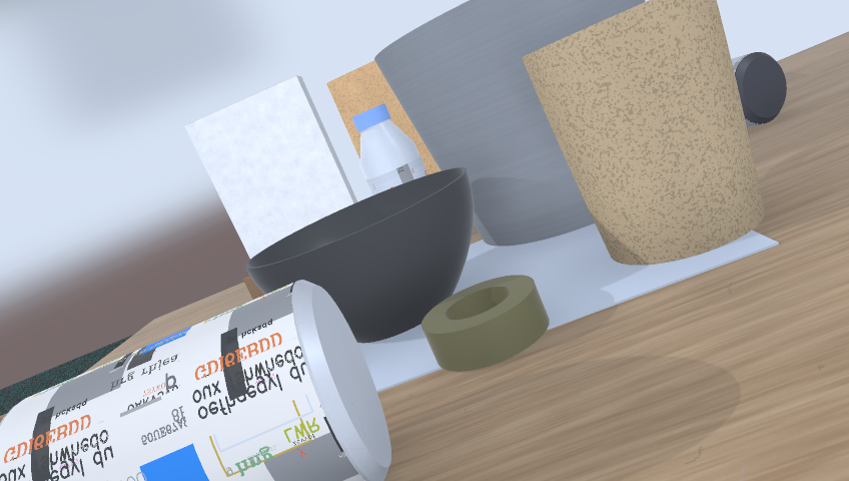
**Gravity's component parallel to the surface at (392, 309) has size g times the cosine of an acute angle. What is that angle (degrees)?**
37

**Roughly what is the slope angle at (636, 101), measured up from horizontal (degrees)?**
87

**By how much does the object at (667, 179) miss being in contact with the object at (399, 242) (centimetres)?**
5.4

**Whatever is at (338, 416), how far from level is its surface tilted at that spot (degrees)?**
89

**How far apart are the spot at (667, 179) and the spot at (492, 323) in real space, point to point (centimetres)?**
10.1

